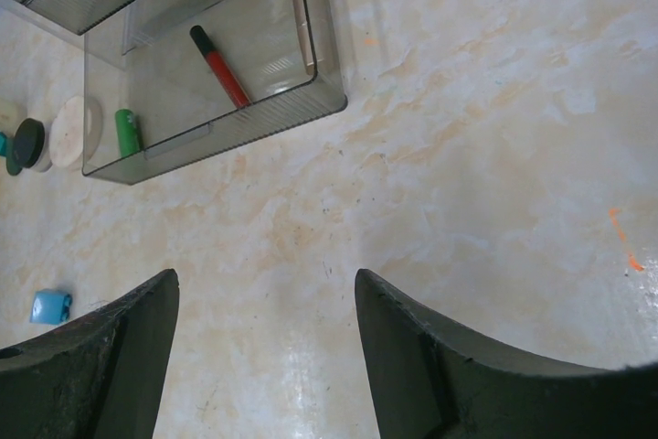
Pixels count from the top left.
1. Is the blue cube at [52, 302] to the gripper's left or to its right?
Left.
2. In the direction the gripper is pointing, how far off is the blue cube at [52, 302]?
About 0.120 m.
